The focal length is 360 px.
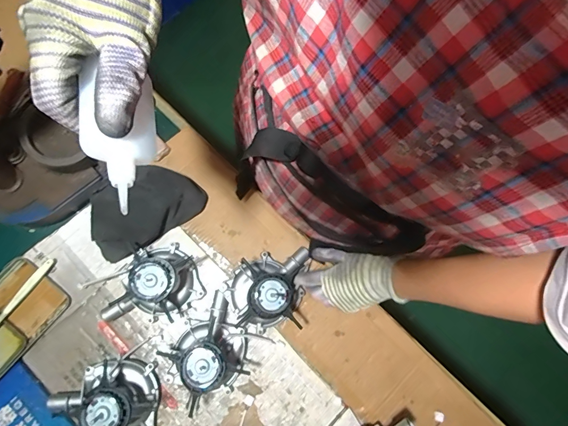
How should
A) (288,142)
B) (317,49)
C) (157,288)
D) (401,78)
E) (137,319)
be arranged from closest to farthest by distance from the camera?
(401,78) → (317,49) → (288,142) → (157,288) → (137,319)

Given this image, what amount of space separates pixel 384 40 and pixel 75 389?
640 millimetres

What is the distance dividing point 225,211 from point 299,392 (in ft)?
1.07

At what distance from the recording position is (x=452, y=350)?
143.9 centimetres

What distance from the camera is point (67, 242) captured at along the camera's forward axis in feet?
1.95

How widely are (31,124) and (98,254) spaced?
0.23 metres

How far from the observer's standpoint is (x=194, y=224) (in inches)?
24.32

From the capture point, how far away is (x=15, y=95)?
2.111ft

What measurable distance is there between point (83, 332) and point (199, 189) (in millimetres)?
302

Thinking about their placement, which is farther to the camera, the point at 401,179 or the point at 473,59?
the point at 401,179

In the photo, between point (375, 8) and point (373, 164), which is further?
point (373, 164)

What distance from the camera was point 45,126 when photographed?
561mm

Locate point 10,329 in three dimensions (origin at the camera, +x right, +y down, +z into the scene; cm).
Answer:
(-43.7, 18.7, 54.9)

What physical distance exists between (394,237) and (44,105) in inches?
12.24

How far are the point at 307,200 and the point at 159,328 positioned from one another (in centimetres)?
37.1

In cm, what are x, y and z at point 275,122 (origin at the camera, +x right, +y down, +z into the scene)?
(-0.9, -9.1, 35.9)

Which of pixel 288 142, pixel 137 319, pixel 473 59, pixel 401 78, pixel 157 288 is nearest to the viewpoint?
pixel 473 59

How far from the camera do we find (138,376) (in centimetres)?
54.0

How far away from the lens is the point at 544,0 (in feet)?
0.42

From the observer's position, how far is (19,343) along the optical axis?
1.819 feet

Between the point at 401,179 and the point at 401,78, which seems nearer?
the point at 401,78

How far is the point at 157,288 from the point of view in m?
0.50

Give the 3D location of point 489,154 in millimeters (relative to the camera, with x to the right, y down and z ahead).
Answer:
(93, -27, 167)
